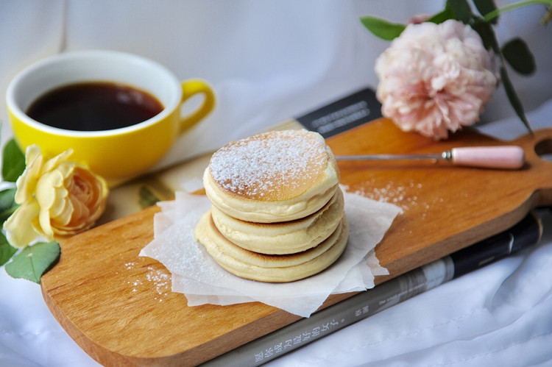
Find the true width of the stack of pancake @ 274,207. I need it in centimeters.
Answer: ~8.3 cm
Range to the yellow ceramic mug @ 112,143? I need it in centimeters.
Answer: ~64.2 cm
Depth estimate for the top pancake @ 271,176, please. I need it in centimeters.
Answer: ~54.5 cm
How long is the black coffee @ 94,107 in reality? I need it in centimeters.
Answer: ~9.2 cm
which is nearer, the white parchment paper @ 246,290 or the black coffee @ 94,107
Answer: the white parchment paper
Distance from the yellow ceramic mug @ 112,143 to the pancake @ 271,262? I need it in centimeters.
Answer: ~15.3 cm
